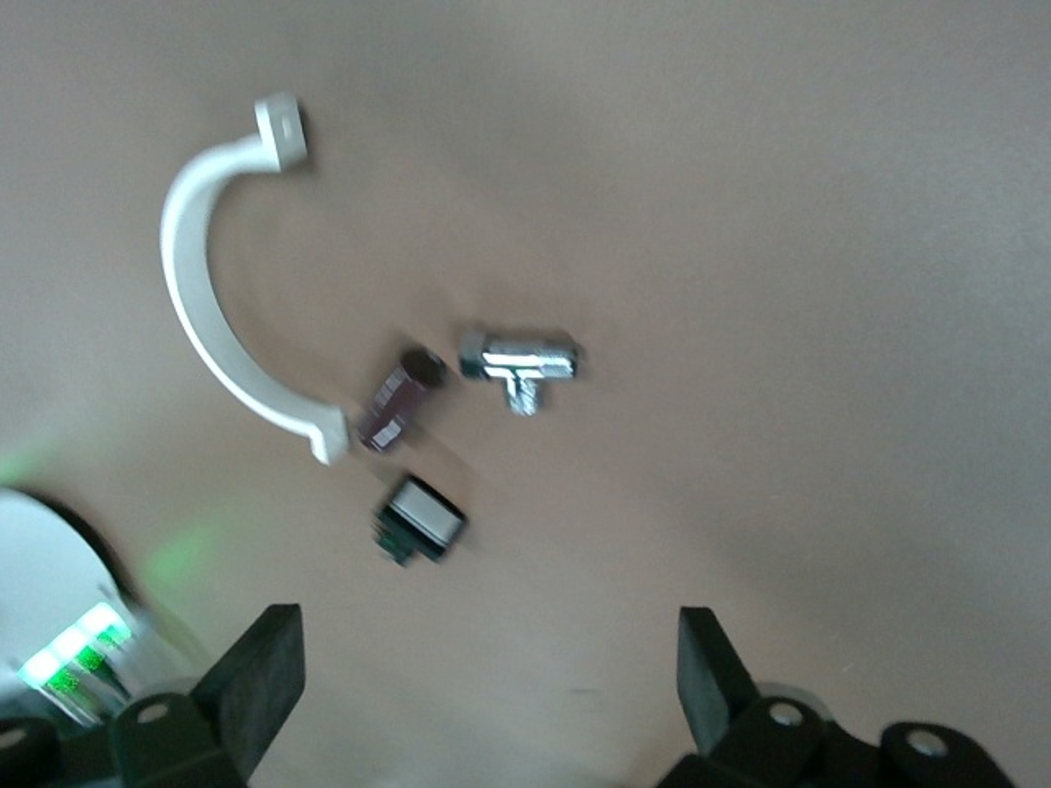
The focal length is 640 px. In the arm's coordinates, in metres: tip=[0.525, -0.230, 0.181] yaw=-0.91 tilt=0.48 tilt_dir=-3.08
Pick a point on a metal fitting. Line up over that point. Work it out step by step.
Metal fitting: at (516, 357)
Where the gripper would land: (612, 359)
Error right in the image ≈ -0.045 m
Error up in the image ≈ 0.004 m
Image right, in the arm's axes = (cos(yaw), sin(yaw)) = (cos(-0.91), sin(-0.91)) = (0.614, -0.790)
Image up, in the arm's axes = (-sin(yaw), cos(yaw)) = (0.790, 0.614)
Move = error right × image right + error up × image up = -0.045 × (0.614, -0.790) + 0.004 × (0.790, 0.614) = (-0.024, 0.038) m
Target = tip + move = (0.525, -0.230) + (-0.024, 0.038) = (0.501, -0.192) m
Length of the move = √((-0.024)² + 0.038²) = 0.045 m
Lined up to begin with (within 0.02 m)? 0.045 ≥ 0.02, so no
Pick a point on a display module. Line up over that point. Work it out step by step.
Display module: at (419, 522)
Where the gripper would land: (612, 359)
Error right in the image ≈ -0.108 m
Error up in the image ≈ -0.110 m
Image right, in the arm's axes = (cos(yaw), sin(yaw)) = (cos(-0.91), sin(-0.91)) = (0.614, -0.790)
Image up, in the arm's axes = (-sin(yaw), cos(yaw)) = (0.790, 0.614)
Move = error right × image right + error up × image up = -0.108 × (0.614, -0.790) + (-0.110) × (0.790, 0.614) = (-0.153, 0.018) m
Target = tip + move = (0.525, -0.230) + (-0.153, 0.018) = (0.372, -0.212) m
Length of the move = √((-0.153)² + 0.018²) = 0.154 m
Lined up to begin with (within 0.02 m)? 0.154 ≥ 0.02, so no
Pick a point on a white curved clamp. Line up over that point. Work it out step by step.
White curved clamp: at (206, 312)
Where the gripper would land: (612, 359)
Error right in the image ≈ -0.242 m
Error up in the image ≈ 0.006 m
Image right, in the arm's axes = (cos(yaw), sin(yaw)) = (cos(-0.91), sin(-0.91)) = (0.614, -0.790)
Image up, in the arm's axes = (-sin(yaw), cos(yaw)) = (0.790, 0.614)
Move = error right × image right + error up × image up = -0.242 × (0.614, -0.790) + 0.006 × (0.790, 0.614) = (-0.144, 0.195) m
Target = tip + move = (0.525, -0.230) + (-0.144, 0.195) = (0.381, -0.035) m
Length of the move = √((-0.144)² + 0.195²) = 0.242 m
Lined up to begin with (within 0.02 m)? 0.242 ≥ 0.02, so no
